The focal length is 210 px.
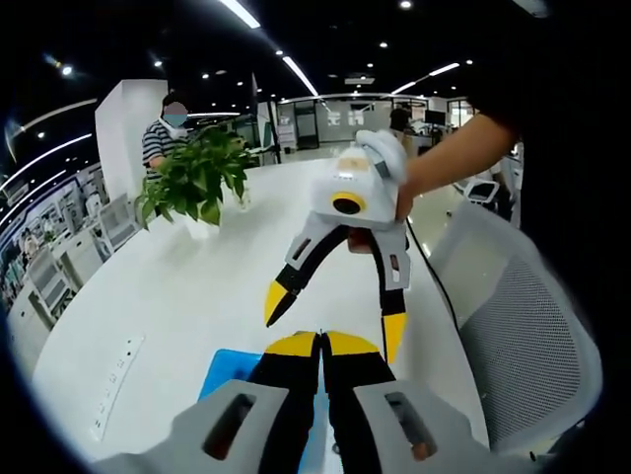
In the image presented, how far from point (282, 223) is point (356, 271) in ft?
1.042

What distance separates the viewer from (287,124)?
561.8 cm

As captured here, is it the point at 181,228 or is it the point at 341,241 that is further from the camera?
the point at 181,228

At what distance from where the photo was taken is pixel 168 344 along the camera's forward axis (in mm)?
269

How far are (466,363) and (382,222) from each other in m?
0.249

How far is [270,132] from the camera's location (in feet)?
5.598

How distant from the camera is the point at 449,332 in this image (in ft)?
0.846

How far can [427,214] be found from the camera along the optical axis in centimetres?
241.1

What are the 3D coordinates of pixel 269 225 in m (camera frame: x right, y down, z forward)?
(-0.159, -0.039, 0.644)

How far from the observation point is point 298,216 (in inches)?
26.82

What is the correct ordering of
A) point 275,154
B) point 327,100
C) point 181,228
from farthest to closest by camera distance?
point 327,100 > point 275,154 > point 181,228

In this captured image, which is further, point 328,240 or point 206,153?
point 206,153

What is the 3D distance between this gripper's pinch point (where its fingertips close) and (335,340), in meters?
0.019

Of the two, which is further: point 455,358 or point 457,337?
point 457,337

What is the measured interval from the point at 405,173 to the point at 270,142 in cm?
189.4

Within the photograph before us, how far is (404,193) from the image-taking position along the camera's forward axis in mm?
227

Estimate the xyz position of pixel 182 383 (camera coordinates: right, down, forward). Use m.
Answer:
(-0.210, 0.223, 0.207)

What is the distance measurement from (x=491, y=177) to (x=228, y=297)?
7.707ft

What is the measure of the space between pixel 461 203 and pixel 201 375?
21.62 inches

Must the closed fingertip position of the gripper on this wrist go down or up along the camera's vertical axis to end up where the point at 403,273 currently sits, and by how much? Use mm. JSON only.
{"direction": "up", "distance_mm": 27}

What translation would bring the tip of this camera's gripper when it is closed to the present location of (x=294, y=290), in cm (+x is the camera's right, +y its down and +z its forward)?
(-3.0, -0.5, 9.1)

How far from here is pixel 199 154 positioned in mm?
496

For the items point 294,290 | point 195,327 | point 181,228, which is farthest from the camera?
point 181,228

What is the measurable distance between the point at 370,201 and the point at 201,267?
1.580 ft

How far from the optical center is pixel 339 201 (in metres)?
0.161

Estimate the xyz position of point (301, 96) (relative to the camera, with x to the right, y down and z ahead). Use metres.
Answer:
(-0.553, -4.154, 5.097)

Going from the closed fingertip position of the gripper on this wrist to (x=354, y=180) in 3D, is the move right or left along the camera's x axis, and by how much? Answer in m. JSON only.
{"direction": "right", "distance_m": 0.022}
